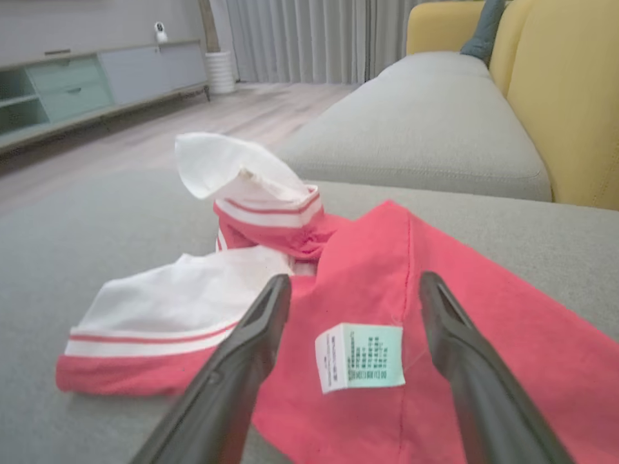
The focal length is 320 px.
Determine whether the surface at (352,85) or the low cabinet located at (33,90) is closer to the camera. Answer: The low cabinet located at (33,90)
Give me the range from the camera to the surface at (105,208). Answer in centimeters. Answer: 42.7cm
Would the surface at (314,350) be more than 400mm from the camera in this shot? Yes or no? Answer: No
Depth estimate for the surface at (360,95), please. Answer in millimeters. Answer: 1009mm
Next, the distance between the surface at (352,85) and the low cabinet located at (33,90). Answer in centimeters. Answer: 267.0cm
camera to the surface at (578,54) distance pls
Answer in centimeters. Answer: 53.3cm
